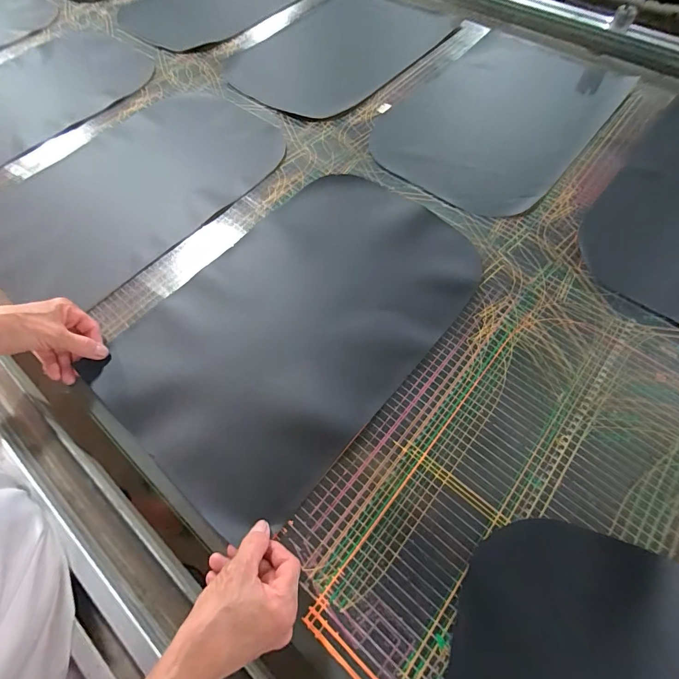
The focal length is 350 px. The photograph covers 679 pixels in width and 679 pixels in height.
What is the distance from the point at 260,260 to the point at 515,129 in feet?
1.62

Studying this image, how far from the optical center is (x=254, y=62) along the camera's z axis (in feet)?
2.61

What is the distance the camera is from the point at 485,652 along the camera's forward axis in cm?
38.5

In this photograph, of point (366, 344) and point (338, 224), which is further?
point (338, 224)

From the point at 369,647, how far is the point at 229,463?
8.83 inches

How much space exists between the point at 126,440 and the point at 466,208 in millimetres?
573

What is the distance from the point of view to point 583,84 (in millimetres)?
683

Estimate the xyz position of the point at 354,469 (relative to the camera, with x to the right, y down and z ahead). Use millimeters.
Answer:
(16, 146, 398)

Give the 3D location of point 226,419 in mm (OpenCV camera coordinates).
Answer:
(-139, 98, 434)

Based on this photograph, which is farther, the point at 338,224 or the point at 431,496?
the point at 338,224

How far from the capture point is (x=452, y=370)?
44.6 cm

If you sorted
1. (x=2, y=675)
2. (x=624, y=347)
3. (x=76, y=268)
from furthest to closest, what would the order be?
1. (x=76, y=268)
2. (x=624, y=347)
3. (x=2, y=675)

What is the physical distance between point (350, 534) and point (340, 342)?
0.23 meters

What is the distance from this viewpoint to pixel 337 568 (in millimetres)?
356

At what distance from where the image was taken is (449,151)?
611 millimetres

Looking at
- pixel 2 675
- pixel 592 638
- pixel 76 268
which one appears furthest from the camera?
pixel 76 268

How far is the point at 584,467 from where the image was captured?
0.40 meters

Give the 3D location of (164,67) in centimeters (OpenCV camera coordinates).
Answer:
(-37.7, -58.6, 76.2)

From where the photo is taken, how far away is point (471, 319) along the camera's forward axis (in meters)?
0.48

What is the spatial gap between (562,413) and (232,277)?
0.47m

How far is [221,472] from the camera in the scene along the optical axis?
15.75 inches

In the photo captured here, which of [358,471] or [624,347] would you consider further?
[624,347]

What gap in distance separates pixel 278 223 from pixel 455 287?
0.29m
